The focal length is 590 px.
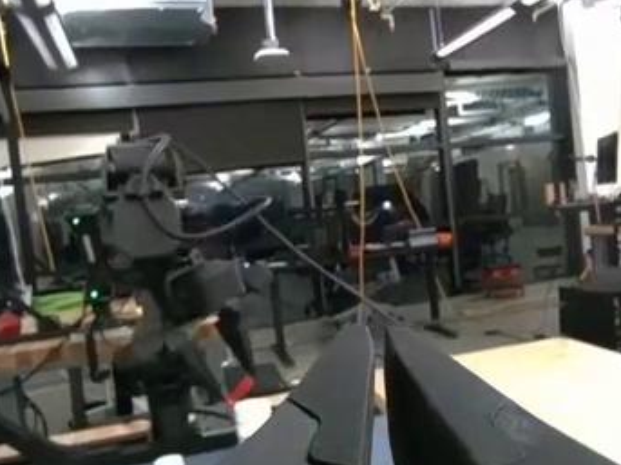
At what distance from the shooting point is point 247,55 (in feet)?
15.027

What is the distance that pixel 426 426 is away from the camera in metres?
0.074

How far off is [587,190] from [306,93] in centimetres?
218.2

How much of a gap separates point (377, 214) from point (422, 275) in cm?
59.4

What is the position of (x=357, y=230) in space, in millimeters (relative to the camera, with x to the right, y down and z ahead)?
(366, -12, 4536)

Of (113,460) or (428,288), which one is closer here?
(113,460)

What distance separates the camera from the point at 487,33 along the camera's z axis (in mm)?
4988

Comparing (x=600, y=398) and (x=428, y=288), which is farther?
(x=428, y=288)

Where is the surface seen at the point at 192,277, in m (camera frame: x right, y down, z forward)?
(-0.113, 0.044, 0.576)

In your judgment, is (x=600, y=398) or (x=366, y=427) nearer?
(x=366, y=427)

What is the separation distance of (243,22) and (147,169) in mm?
4338

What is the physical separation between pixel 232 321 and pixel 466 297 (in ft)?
14.283

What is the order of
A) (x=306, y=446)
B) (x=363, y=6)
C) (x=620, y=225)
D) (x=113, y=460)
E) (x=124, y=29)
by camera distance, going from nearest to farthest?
(x=306, y=446) < (x=113, y=460) < (x=620, y=225) < (x=124, y=29) < (x=363, y=6)

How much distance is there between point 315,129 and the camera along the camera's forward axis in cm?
464.1

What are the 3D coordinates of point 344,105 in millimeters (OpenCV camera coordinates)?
(277, -997, 4703)

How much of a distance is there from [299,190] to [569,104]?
8.206ft

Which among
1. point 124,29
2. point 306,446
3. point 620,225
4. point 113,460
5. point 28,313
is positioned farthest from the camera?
point 124,29

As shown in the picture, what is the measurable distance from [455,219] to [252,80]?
1949mm

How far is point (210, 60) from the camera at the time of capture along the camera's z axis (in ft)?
14.822

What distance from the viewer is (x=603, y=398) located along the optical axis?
1.126 feet

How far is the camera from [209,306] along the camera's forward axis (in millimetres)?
582

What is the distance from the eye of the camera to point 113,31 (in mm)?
4221

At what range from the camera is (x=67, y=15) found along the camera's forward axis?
3.995 m
